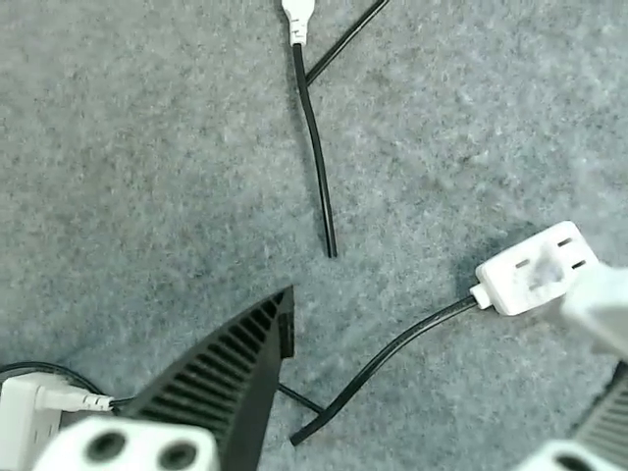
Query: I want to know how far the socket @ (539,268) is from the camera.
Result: Close to 0.208 metres.
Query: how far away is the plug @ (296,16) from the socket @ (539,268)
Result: 0.192 metres or so.
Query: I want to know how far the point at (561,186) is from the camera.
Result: The point at (561,186) sits about 0.229 metres away.
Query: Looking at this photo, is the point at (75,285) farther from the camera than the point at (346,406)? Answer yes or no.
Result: Yes
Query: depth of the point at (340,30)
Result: It's roughly 0.265 metres from the lens.
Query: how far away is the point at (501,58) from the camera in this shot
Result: About 0.245 metres from the camera.
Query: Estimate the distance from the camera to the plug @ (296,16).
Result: Roughly 0.262 metres from the viewpoint.
